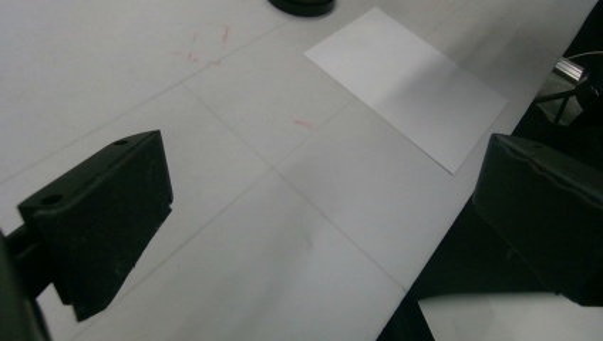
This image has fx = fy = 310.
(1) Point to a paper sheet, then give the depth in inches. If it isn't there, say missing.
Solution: 410,85, 10.0 inches
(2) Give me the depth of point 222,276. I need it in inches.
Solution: 6.4
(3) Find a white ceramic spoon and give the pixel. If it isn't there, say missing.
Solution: missing
